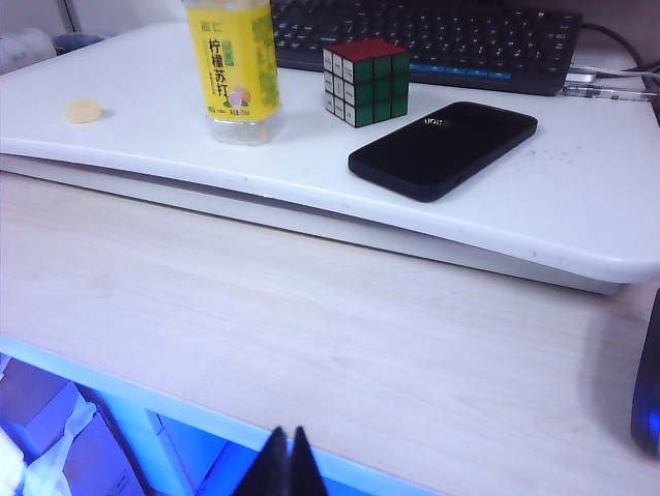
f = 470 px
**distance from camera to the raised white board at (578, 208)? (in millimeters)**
around 303 mm

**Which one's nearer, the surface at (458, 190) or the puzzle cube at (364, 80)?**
the surface at (458, 190)

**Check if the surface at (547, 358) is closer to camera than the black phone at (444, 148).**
yes

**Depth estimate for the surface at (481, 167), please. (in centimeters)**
around 34.8 cm

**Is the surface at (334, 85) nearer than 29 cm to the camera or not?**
no

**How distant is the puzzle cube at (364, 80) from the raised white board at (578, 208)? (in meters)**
around 0.204 m

